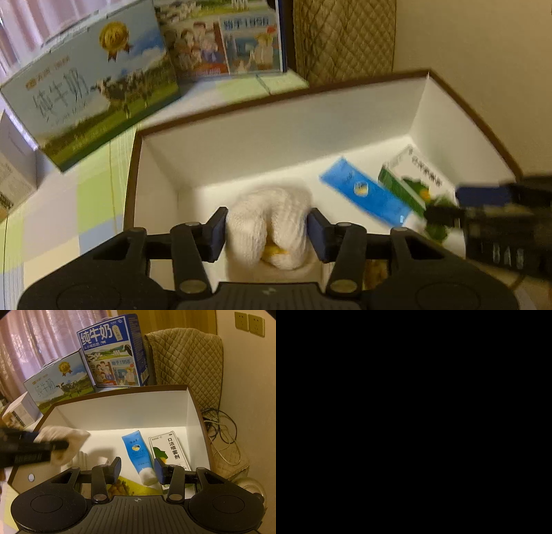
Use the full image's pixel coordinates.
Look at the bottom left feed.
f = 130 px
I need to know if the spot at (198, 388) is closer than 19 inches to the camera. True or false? False
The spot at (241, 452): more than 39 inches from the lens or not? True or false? False
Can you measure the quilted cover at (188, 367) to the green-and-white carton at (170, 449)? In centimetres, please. 47.6 centimetres
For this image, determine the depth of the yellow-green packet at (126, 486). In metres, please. 0.222 metres
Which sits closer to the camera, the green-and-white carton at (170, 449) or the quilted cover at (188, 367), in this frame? The green-and-white carton
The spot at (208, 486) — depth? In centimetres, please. 6.1 centimetres
